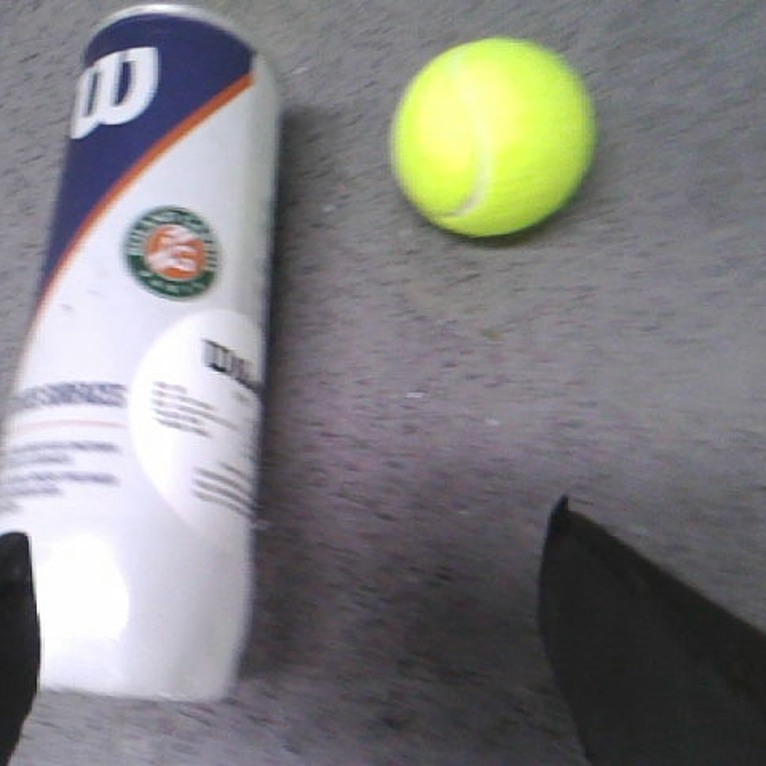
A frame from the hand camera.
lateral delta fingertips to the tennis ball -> Right: 2.6in
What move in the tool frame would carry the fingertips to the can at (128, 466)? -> Left: 1.6in, down: 0.9in, forward: 3.1in
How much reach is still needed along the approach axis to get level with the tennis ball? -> 6.5in
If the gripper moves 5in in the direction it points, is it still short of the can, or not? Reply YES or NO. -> NO
